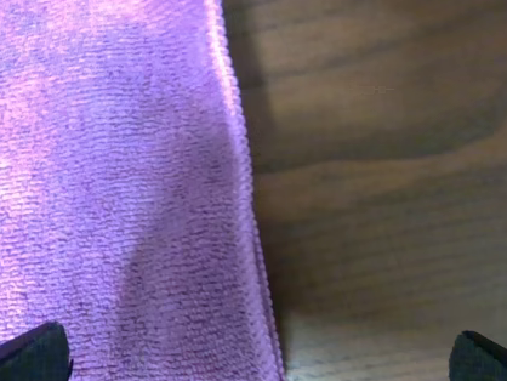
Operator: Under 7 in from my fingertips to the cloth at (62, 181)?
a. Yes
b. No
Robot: a.
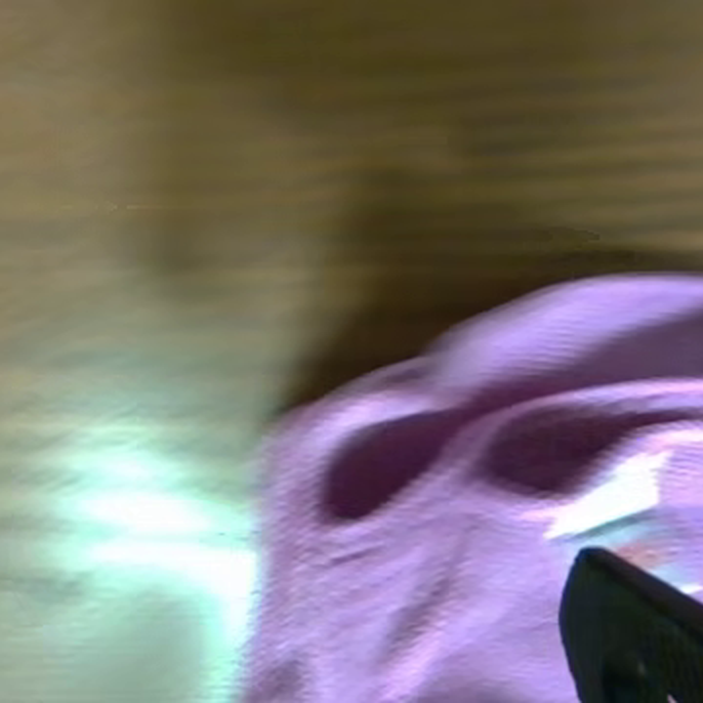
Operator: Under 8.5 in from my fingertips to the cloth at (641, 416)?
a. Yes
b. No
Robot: a.
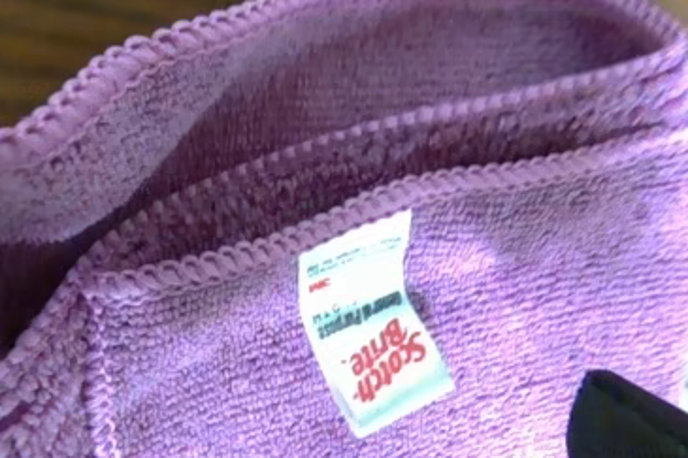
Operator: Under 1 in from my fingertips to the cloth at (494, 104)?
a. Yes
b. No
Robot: b.
